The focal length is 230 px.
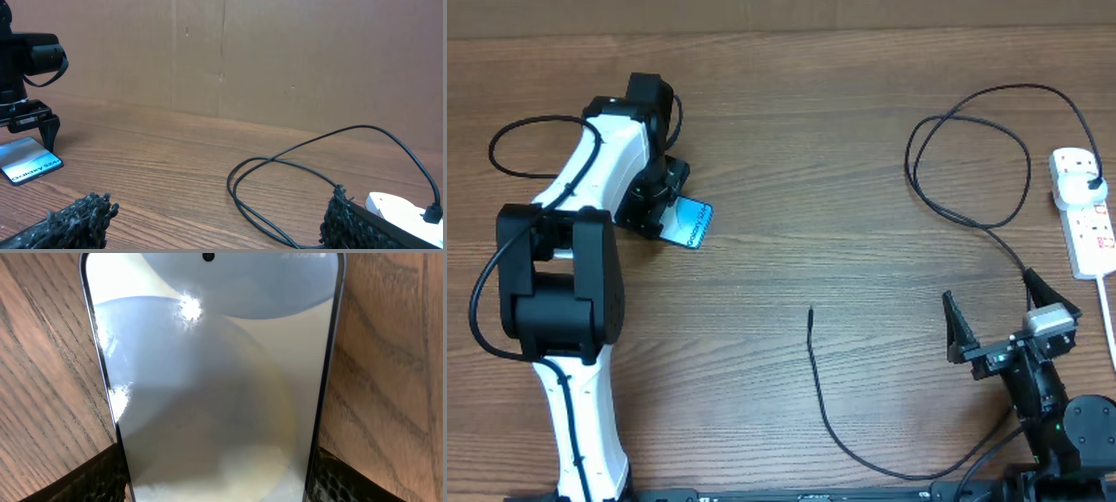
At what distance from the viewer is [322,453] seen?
0.273 feet

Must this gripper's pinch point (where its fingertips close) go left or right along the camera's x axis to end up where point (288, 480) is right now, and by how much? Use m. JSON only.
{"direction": "right", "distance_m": 0.026}

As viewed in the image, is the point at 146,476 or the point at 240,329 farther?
the point at 146,476

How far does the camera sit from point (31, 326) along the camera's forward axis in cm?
8.0

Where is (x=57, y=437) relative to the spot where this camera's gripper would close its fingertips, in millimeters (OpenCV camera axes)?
(-71, -8, 2)

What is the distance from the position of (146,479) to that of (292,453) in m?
0.057

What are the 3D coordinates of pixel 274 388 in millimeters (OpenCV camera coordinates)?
(17, 4, 72)

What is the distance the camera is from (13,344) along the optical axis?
83 millimetres

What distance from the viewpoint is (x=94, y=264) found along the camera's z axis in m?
0.063

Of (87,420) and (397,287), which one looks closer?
(397,287)

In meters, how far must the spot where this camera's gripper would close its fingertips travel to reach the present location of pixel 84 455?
0.062

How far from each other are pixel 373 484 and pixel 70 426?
11.3 cm

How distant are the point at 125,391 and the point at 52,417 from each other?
0.149 feet

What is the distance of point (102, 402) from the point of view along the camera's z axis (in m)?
0.091

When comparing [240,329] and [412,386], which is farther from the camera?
[412,386]

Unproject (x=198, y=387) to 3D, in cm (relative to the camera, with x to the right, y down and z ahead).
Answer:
(-0.8, 0.3, 7.2)

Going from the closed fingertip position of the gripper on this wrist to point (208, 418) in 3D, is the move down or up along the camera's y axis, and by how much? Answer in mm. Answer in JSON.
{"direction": "up", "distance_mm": 20}

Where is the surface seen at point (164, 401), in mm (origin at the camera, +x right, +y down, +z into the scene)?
(-19, 8, 75)

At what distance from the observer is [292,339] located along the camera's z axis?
0.066 metres

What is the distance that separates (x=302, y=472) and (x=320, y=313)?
0.057m

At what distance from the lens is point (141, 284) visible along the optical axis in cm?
6.3

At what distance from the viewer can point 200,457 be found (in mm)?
82

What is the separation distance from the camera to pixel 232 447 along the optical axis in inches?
3.14

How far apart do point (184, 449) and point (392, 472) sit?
9.5 cm
